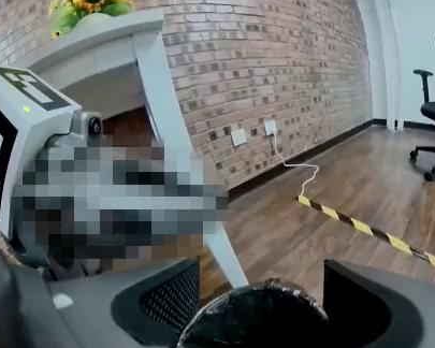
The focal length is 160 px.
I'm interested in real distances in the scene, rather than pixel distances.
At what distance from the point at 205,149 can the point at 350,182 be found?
856mm

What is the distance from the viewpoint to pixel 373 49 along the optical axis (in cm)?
110.9

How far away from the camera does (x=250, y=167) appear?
39.56 inches

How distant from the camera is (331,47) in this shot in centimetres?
99.7

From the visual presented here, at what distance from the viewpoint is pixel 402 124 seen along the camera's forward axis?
41.04 inches

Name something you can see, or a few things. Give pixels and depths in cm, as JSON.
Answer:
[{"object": "brick wall", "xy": [242, 29], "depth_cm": 76.6}]

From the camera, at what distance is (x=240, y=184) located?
100.3 cm

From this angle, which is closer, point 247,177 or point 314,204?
point 314,204

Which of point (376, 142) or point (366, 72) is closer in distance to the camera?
point (376, 142)

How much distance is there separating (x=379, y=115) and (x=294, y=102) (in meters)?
1.60

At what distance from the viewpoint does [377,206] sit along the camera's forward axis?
0.50 metres

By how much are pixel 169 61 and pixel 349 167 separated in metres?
1.24

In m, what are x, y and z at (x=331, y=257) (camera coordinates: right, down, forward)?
(0.376, 0.293, 0.424)

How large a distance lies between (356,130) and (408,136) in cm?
60.5

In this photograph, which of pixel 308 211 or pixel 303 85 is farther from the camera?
pixel 303 85

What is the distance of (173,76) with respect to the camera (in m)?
0.74

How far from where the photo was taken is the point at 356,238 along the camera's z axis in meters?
0.43

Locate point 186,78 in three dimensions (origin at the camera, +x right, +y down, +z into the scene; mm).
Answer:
(-170, -462, 761)
